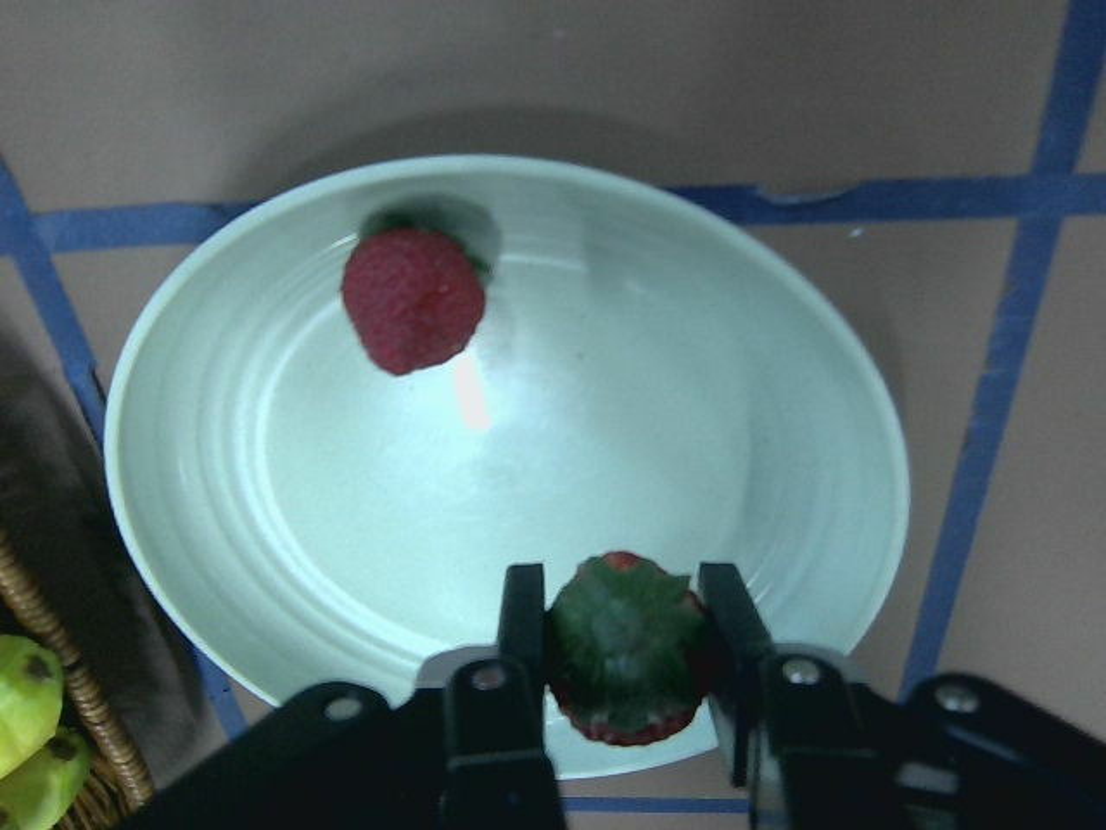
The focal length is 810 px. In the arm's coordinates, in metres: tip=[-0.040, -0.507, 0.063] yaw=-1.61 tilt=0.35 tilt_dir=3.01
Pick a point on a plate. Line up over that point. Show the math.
Plate: at (659, 396)
Going straight down, the gripper lands at: (624, 608)
Gap right in the image ~ 0.009 m
Gap up in the image ~ 0.014 m
Image right, in the arm's axes = (cos(yaw), sin(yaw)) = (cos(-1.61), sin(-1.61)) = (-0.039, -0.999)
Image up, in the arm's axes = (-sin(yaw), cos(yaw)) = (0.999, -0.039)
Move = gap right * image right + gap up * image up = 0.009 * (-0.039, -0.999) + 0.014 * (0.999, -0.039) = (0.014, -0.010) m
Target = tip + move = (-0.040, -0.507) + (0.014, -0.010) = (-0.026, -0.517) m
Length of the move = sqrt(0.014**2 + (-0.010)**2) = 0.017 m
Lined up before moving (within 0.02 m)? 0.017 < 0.02, so yes
